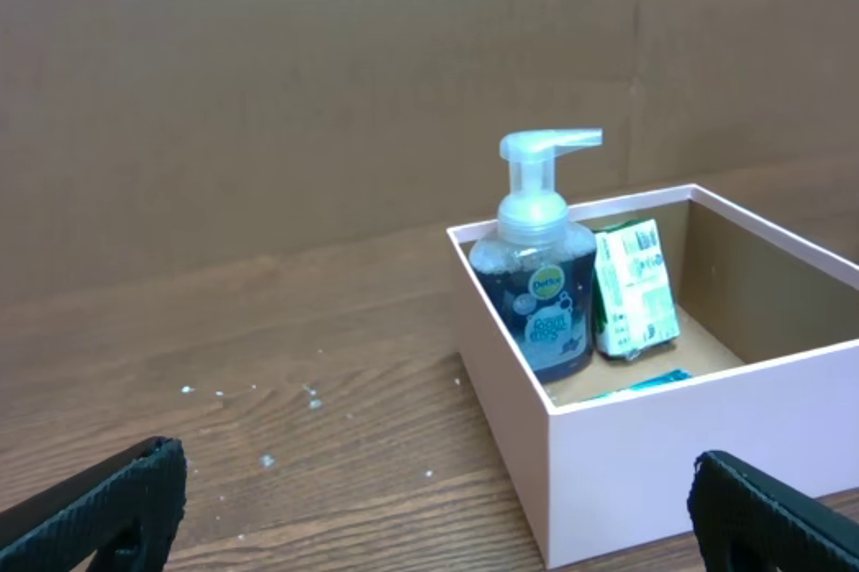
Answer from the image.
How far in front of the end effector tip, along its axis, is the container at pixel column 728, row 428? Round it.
10cm
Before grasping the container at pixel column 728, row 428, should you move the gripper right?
Yep
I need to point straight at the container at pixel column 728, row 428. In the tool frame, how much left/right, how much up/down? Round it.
Right 12cm, down 8cm
